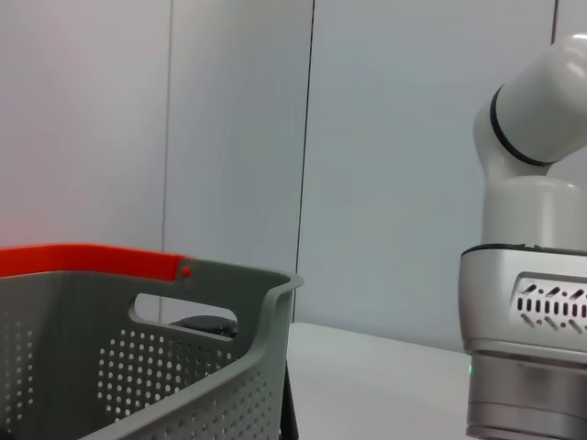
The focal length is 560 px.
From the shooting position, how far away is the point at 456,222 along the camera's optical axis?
0.884m

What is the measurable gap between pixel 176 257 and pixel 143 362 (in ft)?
0.316

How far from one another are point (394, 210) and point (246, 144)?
277 millimetres

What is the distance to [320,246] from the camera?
98.4 centimetres

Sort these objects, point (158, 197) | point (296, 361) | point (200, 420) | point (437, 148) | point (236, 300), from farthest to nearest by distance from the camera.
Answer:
point (437, 148)
point (296, 361)
point (158, 197)
point (236, 300)
point (200, 420)

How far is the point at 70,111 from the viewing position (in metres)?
0.537

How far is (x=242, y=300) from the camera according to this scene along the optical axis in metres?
0.446

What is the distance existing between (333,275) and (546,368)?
0.661 m

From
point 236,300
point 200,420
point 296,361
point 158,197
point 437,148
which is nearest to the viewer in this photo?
point 200,420

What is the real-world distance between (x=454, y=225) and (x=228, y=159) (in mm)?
372

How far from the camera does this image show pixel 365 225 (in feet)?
3.109

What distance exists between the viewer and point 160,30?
0.641 m

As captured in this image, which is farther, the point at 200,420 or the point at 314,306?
the point at 314,306

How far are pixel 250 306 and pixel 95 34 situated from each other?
32.1cm

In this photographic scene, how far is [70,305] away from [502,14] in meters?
0.733

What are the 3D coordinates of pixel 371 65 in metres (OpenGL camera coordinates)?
(0.141, 0.264, -0.934)

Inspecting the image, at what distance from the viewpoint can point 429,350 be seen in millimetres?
867

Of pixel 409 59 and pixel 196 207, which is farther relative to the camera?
pixel 409 59

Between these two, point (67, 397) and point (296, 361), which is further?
point (296, 361)

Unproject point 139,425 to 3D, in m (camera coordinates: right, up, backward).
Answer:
(-0.063, -0.087, -0.243)

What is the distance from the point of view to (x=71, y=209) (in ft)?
1.797

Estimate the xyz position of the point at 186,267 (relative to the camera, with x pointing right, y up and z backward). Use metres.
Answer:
(-0.085, -0.037, -0.472)

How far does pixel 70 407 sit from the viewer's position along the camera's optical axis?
0.499 metres
